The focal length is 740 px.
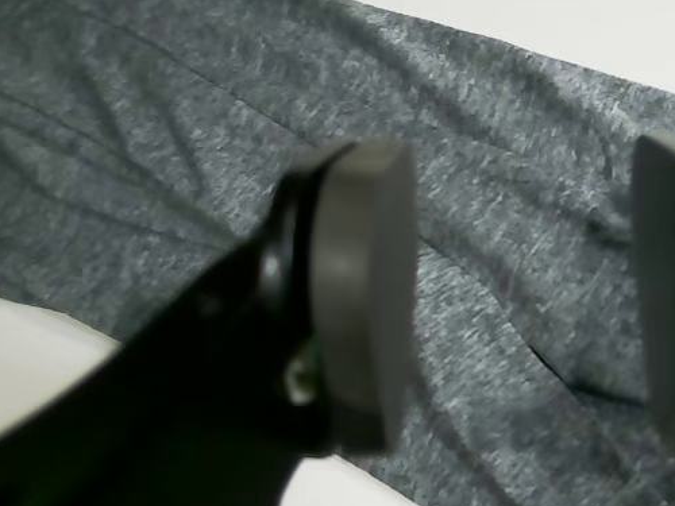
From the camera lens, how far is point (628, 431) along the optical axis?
234mm

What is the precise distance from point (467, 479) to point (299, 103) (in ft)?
0.514

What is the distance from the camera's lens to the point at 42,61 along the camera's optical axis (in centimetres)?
35.7

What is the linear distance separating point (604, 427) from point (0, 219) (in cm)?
25.8

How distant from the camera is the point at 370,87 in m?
0.296

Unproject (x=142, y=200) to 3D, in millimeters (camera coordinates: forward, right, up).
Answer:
(322, -74, 22)

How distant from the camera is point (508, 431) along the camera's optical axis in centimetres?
24.7

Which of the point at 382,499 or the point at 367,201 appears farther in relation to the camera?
the point at 382,499

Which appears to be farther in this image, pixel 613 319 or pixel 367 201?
pixel 613 319

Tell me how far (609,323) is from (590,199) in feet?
0.142

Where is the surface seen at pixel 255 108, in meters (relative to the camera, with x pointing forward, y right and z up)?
(0.311, -0.031, 0.058)

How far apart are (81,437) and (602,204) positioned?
0.209 meters

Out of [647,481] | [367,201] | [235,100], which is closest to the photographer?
[367,201]

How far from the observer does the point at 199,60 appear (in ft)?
1.072

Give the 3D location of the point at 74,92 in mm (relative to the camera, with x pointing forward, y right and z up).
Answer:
(346, -107, 69)

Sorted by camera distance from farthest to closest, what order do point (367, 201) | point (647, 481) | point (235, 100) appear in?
point (235, 100), point (647, 481), point (367, 201)

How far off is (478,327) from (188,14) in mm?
188

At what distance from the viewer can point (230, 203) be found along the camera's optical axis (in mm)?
304

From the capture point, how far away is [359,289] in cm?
8.7

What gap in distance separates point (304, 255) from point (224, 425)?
21 mm

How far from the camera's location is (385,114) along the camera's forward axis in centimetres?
28.9

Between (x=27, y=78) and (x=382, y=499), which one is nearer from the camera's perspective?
(x=382, y=499)

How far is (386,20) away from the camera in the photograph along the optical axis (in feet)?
0.985
